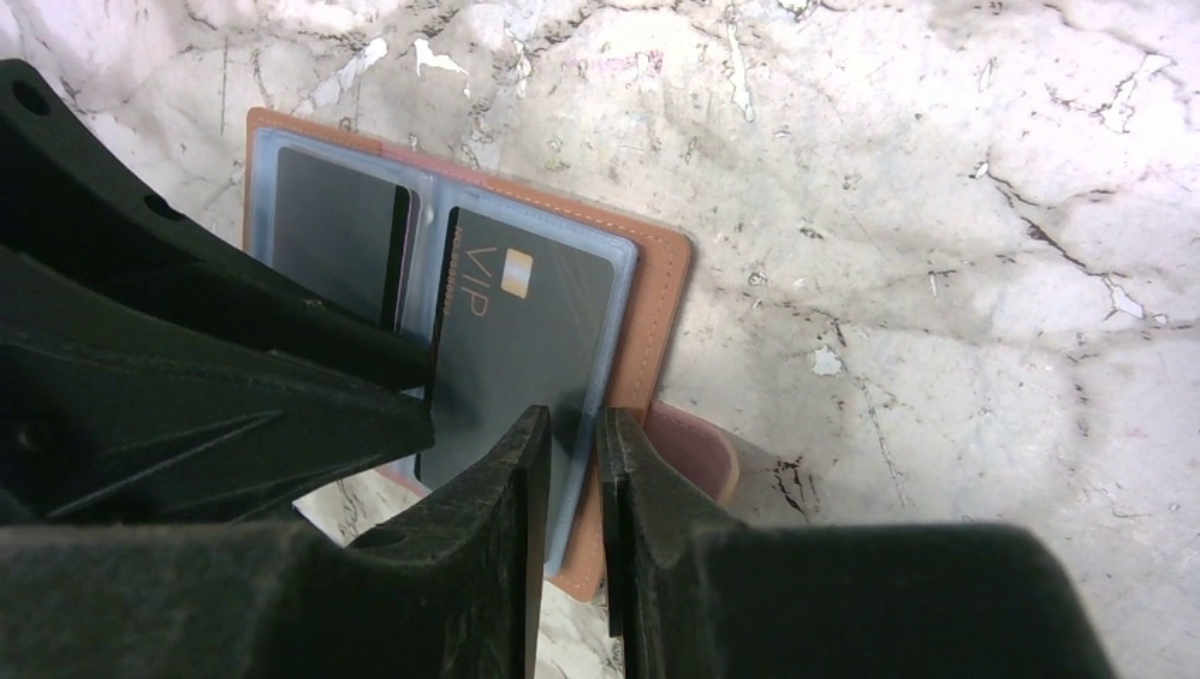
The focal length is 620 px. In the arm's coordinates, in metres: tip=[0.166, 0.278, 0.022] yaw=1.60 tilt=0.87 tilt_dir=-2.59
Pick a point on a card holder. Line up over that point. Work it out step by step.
Card holder: at (664, 248)
Going straight down, the gripper lands at: (586, 414)
Error right in the image ≈ 0.020 m
Error up in the image ≈ 0.040 m
Image right, in the arm's axes = (cos(yaw), sin(yaw)) = (cos(1.60), sin(1.60)) = (-0.029, 1.000)
Image up, in the arm's axes = (-sin(yaw), cos(yaw)) = (-1.000, -0.029)
Move = error right × image right + error up × image up = 0.020 × (-0.029, 1.000) + 0.040 × (-1.000, -0.029) = (-0.041, 0.019) m
Target = tip + move = (0.166, 0.278) + (-0.041, 0.019) = (0.125, 0.297) m
Length of the move = √((-0.041)² + 0.019²) = 0.045 m
Lined up to begin with (within 0.02 m)? 0.045 ≥ 0.02, so no
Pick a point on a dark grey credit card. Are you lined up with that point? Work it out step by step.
Dark grey credit card: at (535, 290)
Going straight down, the gripper lands at: (586, 414)
Error right in the image ≈ -0.013 m
Error up in the image ≈ 0.030 m
Image right, in the arm's axes = (cos(yaw), sin(yaw)) = (cos(1.60), sin(1.60)) = (-0.029, 1.000)
Image up, in the arm's axes = (-sin(yaw), cos(yaw)) = (-1.000, -0.029)
Move = error right × image right + error up × image up = -0.013 × (-0.029, 1.000) + 0.030 × (-1.000, -0.029) = (-0.030, -0.014) m
Target = tip + move = (0.166, 0.278) + (-0.030, -0.014) = (0.136, 0.264) m
Length of the move = √((-0.030)² + (-0.014)²) = 0.033 m
Lined up (within 0.02 m)? 0.033 ≥ 0.02, so no
